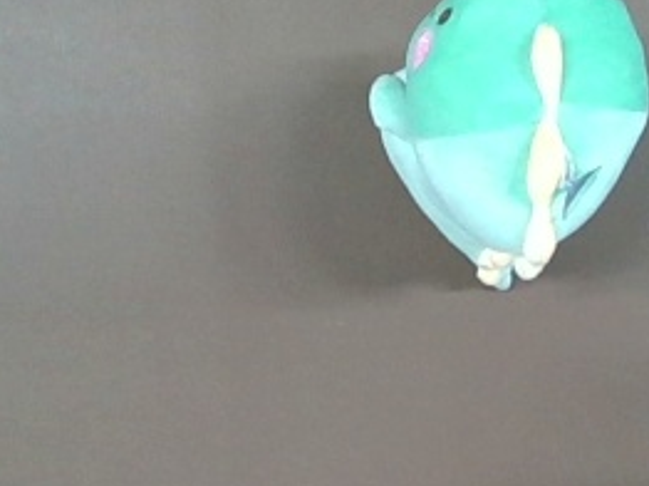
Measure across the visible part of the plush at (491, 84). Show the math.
Physical size ~ 10.9 cm
Opposite edges: (421, 21), (608, 190)
Size in the image = sqrt((608 - 421)**2 + (190 - 21)**2) = 252 px
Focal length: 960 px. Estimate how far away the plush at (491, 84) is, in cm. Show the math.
Depth = focal length * physical size / size in the image = 960 * 10.9 / 252 = 41.5 cm
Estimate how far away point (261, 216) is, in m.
0.57
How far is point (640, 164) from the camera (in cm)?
55.6
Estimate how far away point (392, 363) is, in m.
0.58
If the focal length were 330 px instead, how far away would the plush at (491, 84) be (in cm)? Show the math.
Depth = focal length * physical size / size in the image = 330 * 10.9 / 252 = 14.3 cm
